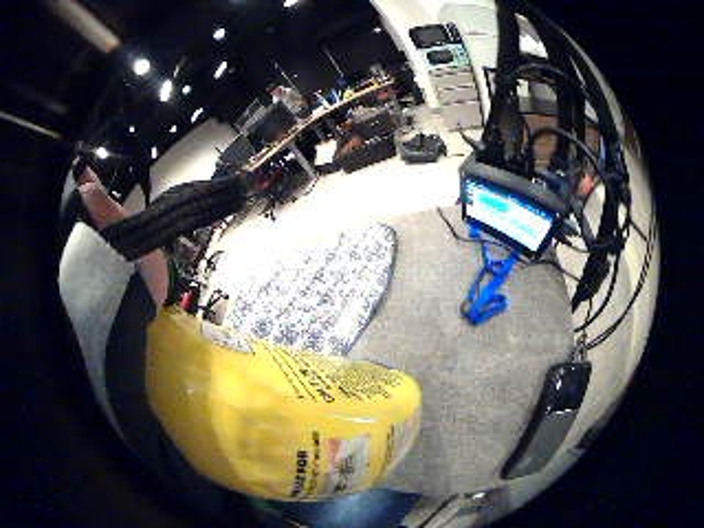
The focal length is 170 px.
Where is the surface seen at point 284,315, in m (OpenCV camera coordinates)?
(-0.113, 0.096, 0.238)

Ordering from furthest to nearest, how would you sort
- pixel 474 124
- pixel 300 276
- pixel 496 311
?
1. pixel 474 124
2. pixel 300 276
3. pixel 496 311

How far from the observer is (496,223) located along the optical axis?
0.17 m

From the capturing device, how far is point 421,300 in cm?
20.9

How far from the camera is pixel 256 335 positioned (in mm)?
207

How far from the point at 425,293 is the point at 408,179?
122.9 centimetres

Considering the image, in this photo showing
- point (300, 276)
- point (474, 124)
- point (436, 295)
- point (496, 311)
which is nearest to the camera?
point (496, 311)

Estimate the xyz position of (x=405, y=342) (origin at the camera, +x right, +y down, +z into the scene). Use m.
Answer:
(0.062, 0.111, 0.190)

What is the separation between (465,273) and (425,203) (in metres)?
0.94

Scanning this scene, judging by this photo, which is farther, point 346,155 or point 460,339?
point 346,155

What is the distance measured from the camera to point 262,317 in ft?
0.77

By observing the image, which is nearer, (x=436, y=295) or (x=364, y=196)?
(x=436, y=295)

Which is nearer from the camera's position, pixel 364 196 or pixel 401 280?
pixel 401 280

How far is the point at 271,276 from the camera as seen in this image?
29.7cm

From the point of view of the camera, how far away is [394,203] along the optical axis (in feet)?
3.75

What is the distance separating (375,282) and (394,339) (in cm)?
8.3

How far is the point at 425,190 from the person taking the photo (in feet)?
3.50

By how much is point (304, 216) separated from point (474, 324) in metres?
1.75

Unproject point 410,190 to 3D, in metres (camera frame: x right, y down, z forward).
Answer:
(0.389, -0.470, 1.139)

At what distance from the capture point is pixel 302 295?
0.27 meters

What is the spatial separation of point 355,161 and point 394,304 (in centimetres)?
164.6

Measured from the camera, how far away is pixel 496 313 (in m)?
0.15

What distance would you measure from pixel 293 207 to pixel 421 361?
2110mm
